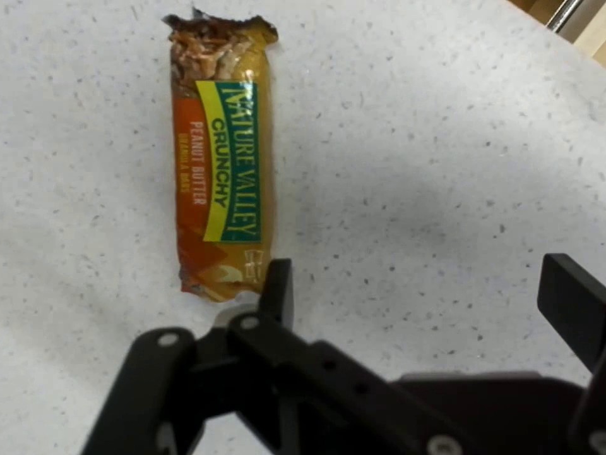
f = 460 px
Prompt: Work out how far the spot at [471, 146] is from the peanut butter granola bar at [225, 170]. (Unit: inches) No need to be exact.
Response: 4 inches

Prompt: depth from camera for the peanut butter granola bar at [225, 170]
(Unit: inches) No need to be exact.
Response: 8 inches

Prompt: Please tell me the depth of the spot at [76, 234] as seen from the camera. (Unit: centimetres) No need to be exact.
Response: 25 centimetres

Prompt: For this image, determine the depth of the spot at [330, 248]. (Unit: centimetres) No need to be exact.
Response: 22 centimetres

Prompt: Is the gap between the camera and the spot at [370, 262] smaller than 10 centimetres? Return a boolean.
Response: False

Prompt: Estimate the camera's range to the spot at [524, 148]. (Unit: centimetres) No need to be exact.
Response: 19 centimetres

